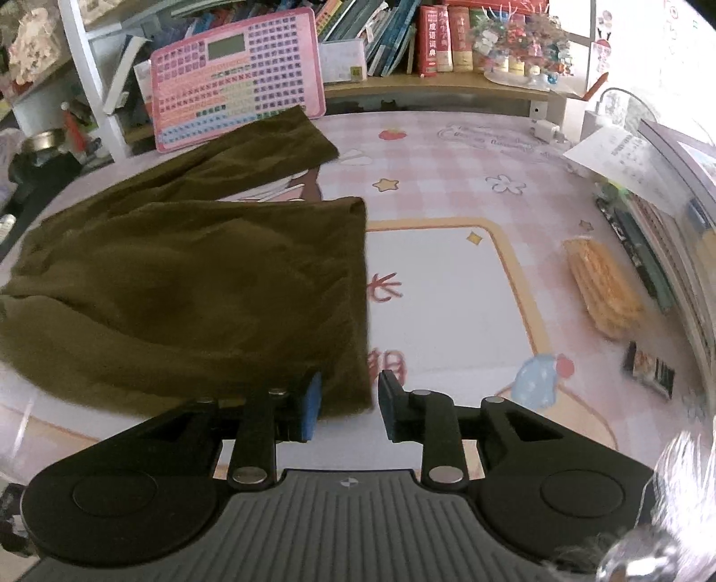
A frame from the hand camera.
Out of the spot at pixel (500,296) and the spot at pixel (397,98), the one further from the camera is the spot at pixel (397,98).
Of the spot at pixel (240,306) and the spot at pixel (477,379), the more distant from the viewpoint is the spot at pixel (240,306).
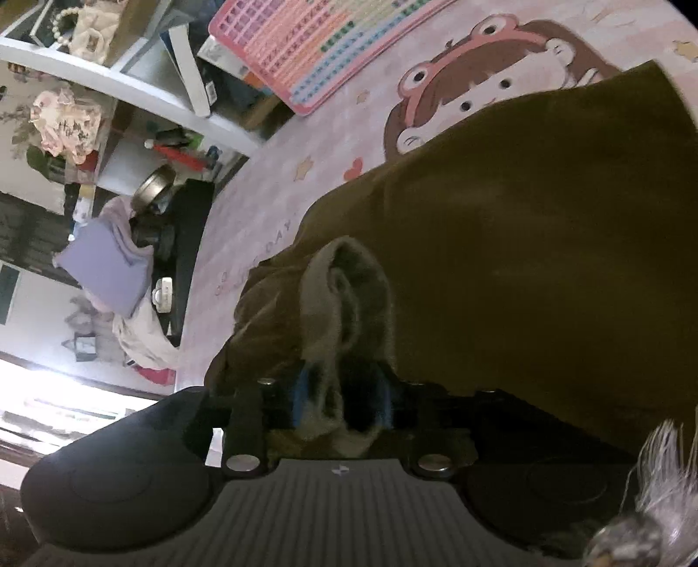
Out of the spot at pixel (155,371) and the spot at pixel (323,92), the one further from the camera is the spot at pixel (155,371).
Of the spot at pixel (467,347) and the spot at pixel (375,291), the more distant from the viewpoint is the spot at pixel (375,291).
